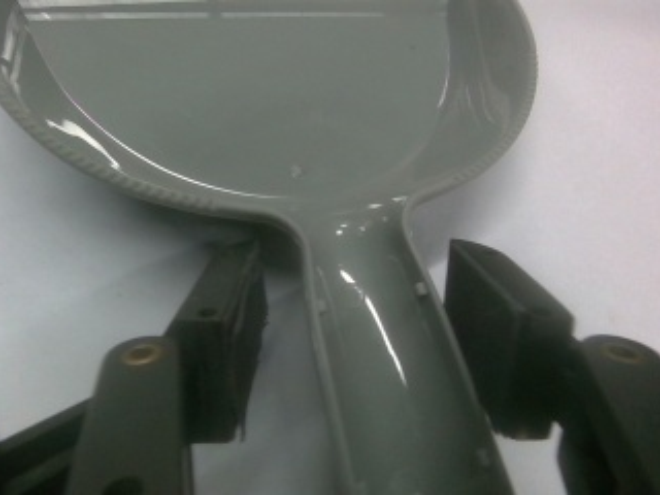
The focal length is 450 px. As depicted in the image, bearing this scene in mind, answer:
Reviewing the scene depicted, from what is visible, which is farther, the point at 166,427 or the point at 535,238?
the point at 535,238

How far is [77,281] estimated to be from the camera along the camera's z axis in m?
0.12

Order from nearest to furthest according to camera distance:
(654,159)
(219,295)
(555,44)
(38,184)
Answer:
(219,295) < (38,184) < (654,159) < (555,44)

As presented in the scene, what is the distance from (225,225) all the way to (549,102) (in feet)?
0.49

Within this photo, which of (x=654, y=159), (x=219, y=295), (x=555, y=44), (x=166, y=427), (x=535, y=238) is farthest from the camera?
(x=555, y=44)

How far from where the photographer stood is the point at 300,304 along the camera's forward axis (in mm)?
108

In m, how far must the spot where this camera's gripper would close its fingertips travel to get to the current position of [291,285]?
0.01

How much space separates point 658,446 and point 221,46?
17.0cm

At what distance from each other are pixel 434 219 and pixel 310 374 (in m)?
0.06

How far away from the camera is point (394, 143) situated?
0.16 metres

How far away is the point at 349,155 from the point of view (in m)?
0.15

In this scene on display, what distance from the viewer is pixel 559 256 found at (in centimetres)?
15.0

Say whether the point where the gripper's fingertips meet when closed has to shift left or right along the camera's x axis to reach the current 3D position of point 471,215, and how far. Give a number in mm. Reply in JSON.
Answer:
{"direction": "right", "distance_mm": 41}

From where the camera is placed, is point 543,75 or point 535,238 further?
point 543,75

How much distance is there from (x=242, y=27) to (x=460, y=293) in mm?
138

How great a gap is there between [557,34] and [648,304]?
137mm

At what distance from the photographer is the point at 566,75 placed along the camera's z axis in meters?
0.20

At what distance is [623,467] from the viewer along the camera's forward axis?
51 millimetres

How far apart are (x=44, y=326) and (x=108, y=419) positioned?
76 millimetres

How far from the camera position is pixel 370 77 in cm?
17.4

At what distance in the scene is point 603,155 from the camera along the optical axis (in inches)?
7.02

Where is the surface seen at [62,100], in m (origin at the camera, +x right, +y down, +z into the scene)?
(-0.083, -0.046, 0.135)

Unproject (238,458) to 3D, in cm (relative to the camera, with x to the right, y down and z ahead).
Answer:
(-2.2, 5.1, 10.5)

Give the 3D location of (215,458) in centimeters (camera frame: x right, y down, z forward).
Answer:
(-2.7, 5.0, 10.5)

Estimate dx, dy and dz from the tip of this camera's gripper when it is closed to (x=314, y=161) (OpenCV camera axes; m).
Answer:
(-0.011, -0.034, 0.031)

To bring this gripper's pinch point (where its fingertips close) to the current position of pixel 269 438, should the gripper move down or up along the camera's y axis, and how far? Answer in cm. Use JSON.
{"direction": "down", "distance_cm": 4.0}

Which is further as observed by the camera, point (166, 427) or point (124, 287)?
point (124, 287)
